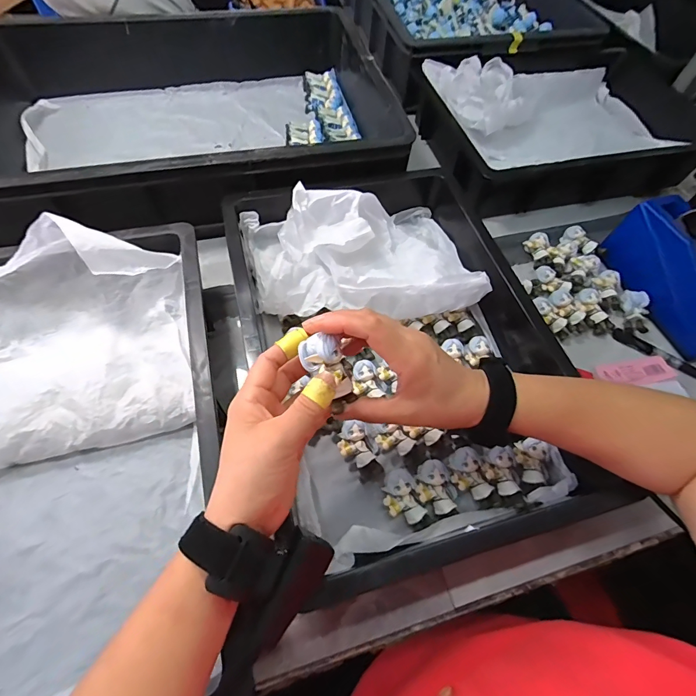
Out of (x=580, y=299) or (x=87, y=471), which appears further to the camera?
(x=580, y=299)

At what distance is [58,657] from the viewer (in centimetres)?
30.8

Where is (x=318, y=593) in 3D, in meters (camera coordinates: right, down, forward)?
(-0.021, 0.174, 0.266)

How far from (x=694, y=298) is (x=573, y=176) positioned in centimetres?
21.6

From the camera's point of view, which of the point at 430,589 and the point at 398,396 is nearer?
the point at 398,396

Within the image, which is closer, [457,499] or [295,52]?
[457,499]

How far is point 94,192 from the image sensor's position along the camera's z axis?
1.447 feet

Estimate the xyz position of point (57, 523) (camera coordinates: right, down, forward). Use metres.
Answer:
(-0.270, 0.163, 0.347)

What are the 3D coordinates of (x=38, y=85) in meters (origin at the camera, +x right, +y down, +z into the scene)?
(-0.520, -0.440, 0.629)

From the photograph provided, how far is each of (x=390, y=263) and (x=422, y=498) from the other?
0.278 meters

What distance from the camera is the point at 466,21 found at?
2.479 ft

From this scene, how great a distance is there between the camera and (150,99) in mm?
678

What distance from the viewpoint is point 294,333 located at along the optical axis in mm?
283

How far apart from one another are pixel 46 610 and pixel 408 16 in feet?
3.505

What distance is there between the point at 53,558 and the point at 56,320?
0.787ft

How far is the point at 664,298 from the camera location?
458 millimetres

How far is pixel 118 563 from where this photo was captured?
0.335 m

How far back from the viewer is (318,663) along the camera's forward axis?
32.6 centimetres

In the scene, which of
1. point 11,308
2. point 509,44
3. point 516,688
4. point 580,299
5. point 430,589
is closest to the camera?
point 516,688

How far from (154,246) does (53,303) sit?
130 mm

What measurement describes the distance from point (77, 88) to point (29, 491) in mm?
685

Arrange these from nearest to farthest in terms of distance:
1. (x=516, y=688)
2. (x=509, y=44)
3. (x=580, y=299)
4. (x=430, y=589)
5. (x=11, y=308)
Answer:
1. (x=516, y=688)
2. (x=430, y=589)
3. (x=11, y=308)
4. (x=580, y=299)
5. (x=509, y=44)

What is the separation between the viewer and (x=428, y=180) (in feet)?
1.726
